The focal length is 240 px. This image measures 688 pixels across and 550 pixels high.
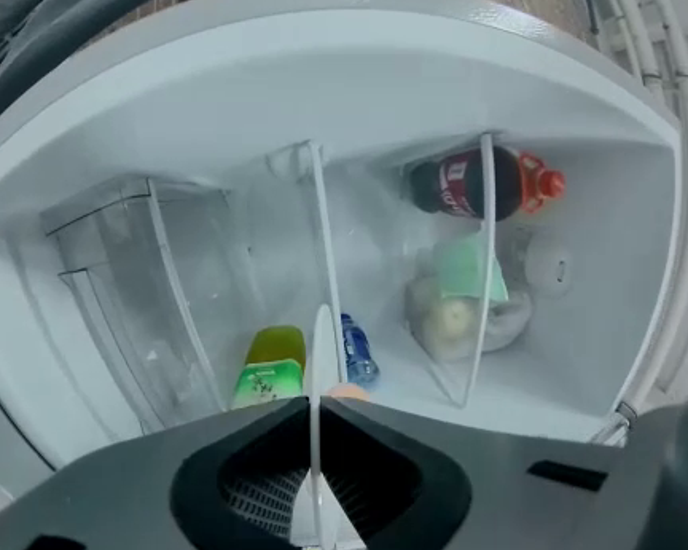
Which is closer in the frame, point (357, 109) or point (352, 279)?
point (357, 109)

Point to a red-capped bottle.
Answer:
[480,185]

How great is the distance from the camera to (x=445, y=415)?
35.6cm

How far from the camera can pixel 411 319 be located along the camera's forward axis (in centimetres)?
57.7

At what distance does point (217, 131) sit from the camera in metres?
0.130

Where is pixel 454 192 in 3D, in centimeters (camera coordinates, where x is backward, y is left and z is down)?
(-33.1, -16.3, -12.0)

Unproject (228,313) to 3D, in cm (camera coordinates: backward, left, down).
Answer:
(-46.9, 24.4, 8.1)

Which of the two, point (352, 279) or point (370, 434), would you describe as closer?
point (370, 434)

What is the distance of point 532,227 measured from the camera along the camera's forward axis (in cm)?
39.8

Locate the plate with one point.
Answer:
[319, 369]

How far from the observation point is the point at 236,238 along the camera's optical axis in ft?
1.590

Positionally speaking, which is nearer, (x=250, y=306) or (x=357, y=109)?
(x=357, y=109)

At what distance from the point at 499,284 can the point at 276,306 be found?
0.455 m

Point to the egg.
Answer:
(351, 389)

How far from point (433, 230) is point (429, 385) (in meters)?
0.342

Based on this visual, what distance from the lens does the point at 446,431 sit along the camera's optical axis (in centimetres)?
6.6

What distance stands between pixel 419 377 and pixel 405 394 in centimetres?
5.3

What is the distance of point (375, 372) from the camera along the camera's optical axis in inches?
16.15

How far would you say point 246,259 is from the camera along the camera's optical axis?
1.654ft

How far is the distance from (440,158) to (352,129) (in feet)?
0.680
